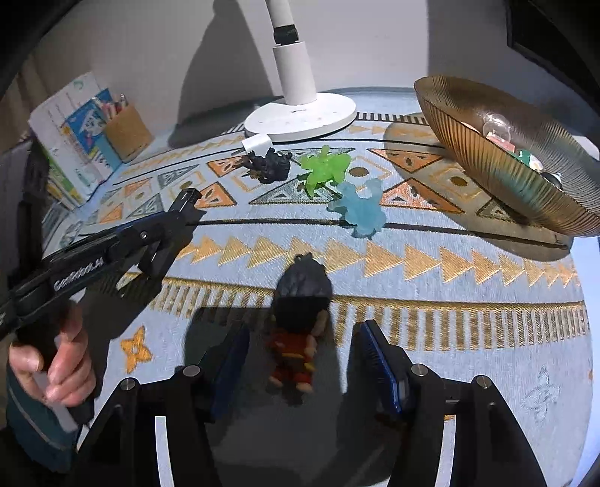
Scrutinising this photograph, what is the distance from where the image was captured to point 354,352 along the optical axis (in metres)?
0.12

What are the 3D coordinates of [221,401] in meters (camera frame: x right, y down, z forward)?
(-0.028, 0.048, 0.067)

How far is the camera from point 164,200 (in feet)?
0.78

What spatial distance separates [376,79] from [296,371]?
0.41 metres

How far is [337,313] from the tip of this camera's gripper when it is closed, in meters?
0.02

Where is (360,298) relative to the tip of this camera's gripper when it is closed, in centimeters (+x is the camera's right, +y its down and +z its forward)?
(3.4, -1.7, 0.4)

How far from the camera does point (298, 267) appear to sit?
119 mm

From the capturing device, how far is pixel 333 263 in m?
0.15

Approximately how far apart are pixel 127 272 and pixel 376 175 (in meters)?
0.26

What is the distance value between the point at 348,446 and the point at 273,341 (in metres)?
0.07

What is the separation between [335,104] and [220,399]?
33.4 cm

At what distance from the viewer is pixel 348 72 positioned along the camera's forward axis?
272 millimetres

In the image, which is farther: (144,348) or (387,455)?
(144,348)

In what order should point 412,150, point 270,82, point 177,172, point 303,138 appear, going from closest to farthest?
point 412,150, point 303,138, point 177,172, point 270,82

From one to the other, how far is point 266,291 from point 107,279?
19.7cm

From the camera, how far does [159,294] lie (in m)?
0.16

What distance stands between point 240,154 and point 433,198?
21.9 cm

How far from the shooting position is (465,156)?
0.12 metres

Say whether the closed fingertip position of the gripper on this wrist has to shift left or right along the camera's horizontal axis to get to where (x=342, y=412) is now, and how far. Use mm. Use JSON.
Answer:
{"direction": "right", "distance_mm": 20}

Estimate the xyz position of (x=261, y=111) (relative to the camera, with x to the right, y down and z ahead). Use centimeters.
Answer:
(-6.0, -23.0, 28.6)

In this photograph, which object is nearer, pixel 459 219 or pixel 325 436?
pixel 325 436

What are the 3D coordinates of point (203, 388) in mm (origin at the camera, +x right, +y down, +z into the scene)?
(-34, 42, 67)

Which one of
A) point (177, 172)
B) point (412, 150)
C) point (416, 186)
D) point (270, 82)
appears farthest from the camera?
point (270, 82)

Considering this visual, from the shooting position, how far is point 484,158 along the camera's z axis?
104 mm

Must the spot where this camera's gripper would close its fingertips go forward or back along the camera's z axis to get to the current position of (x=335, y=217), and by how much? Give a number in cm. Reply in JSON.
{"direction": "forward", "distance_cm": 4.0}

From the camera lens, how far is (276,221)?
0.18 meters

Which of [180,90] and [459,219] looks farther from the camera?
[180,90]
